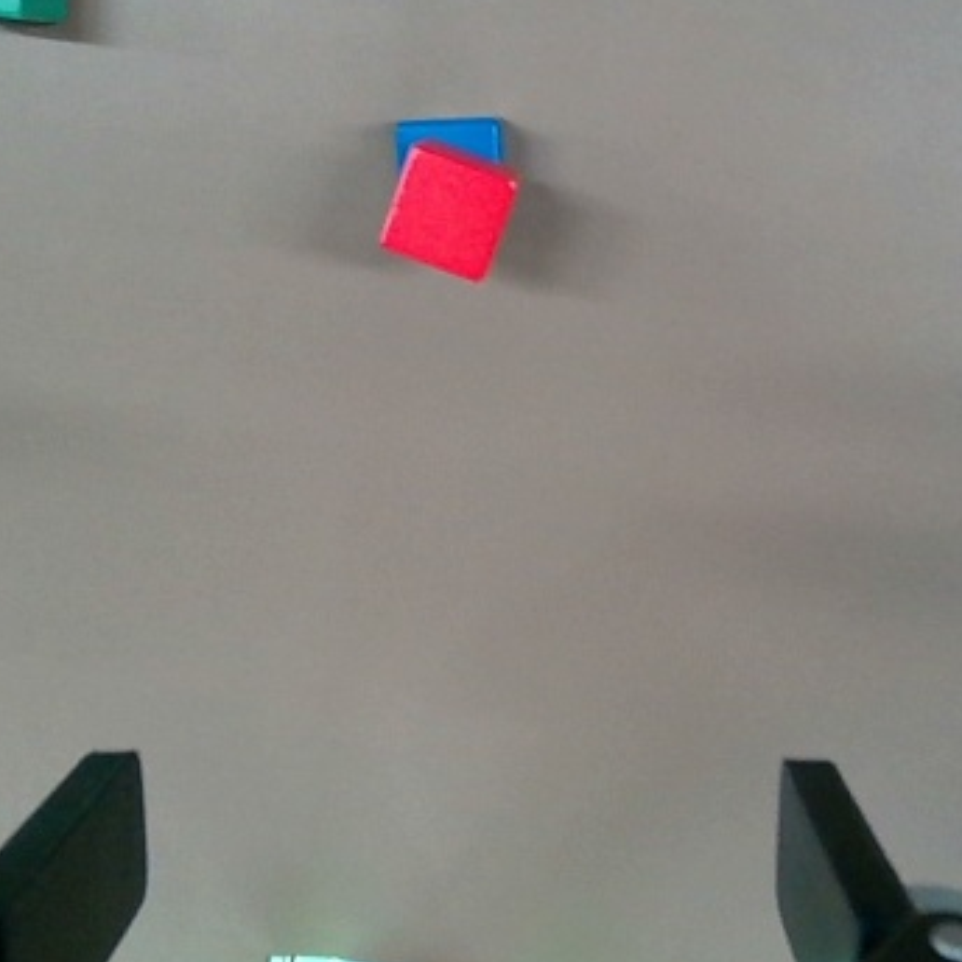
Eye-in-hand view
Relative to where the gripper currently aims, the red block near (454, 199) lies 0.026 m left and 0.108 m up.
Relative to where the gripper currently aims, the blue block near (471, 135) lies 0.021 m left and 0.141 m up.
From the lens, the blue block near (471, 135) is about 0.520 m away.
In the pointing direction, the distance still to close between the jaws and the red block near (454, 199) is 0.331 m.
